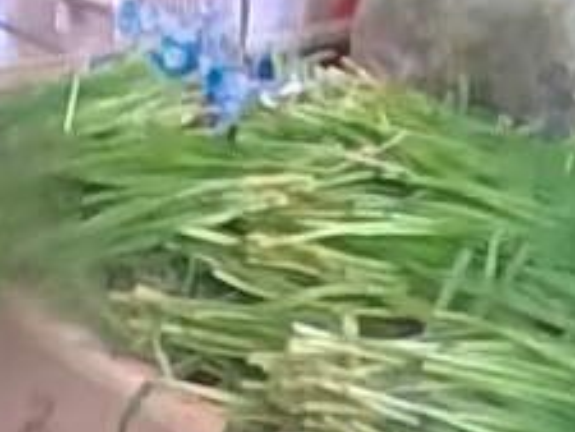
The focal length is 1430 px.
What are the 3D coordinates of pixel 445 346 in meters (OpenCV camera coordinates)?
(0.088, 0.073, 0.809)

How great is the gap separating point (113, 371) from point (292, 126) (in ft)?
0.650

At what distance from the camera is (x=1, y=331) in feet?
2.900

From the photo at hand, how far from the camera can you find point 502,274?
87.9cm

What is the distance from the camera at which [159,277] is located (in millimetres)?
861

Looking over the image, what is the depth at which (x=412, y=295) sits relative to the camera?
85.3cm

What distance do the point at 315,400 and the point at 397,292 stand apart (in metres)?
0.121

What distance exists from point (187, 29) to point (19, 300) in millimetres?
307

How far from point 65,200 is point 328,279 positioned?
16.8cm

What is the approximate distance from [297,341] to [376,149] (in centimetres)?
17.7

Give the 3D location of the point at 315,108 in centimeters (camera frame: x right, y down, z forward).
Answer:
(1.8, -7.2, 96.6)

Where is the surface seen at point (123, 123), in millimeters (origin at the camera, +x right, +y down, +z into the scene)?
(-113, -64, 983)

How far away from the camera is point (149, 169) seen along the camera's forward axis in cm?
91.4

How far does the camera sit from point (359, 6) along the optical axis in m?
1.444

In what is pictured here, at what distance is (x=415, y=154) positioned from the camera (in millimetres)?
932

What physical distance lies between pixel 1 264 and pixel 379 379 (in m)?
0.236

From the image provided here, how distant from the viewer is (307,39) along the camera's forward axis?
56.13 inches

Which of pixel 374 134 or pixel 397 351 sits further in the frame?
pixel 374 134

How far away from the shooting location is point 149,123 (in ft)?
3.199
